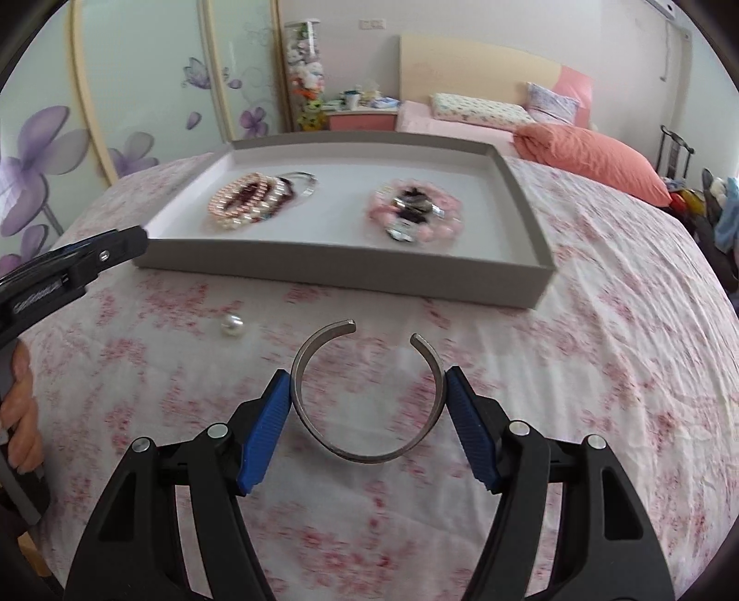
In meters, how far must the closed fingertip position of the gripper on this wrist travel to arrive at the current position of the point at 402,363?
0.02

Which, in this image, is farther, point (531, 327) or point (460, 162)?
point (460, 162)

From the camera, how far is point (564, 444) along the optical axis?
0.205 ft

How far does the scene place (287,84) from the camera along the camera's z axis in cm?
171.8

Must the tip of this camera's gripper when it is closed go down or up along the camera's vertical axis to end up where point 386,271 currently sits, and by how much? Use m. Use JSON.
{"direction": "up", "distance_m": 0.051}

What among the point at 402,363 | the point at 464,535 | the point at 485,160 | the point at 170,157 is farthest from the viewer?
the point at 170,157

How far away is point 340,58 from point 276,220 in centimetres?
212.1

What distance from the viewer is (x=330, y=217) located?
21.9 centimetres

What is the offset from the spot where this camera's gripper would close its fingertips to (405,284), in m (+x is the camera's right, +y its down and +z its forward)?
(0.019, -0.045, 0.027)

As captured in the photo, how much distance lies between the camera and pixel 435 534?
84 millimetres

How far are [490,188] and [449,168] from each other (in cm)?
5.3

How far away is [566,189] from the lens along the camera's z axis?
0.883ft

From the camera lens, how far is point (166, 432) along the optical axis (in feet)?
0.36

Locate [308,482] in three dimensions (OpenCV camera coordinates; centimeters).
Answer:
(-2.5, 7.7, 10.1)

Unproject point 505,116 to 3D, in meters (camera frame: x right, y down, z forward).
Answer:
(0.804, -1.079, 1.284)

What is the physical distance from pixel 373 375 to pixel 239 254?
105 mm

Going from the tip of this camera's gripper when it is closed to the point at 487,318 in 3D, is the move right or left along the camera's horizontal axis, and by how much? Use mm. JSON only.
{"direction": "right", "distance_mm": 67}

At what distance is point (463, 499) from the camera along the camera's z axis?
0.304ft

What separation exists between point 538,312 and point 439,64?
208.0cm

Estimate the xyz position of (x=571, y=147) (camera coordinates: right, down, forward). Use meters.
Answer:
(0.754, -0.569, 0.747)

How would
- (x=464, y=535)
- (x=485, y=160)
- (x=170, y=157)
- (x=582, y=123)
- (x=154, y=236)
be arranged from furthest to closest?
(x=582, y=123) > (x=170, y=157) > (x=485, y=160) > (x=154, y=236) > (x=464, y=535)

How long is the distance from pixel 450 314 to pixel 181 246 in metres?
0.18

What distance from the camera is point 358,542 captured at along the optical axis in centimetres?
8.3

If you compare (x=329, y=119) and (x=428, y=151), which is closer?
(x=428, y=151)

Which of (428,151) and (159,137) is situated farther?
(159,137)

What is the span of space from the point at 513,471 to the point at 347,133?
330 millimetres

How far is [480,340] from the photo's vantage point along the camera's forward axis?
144mm
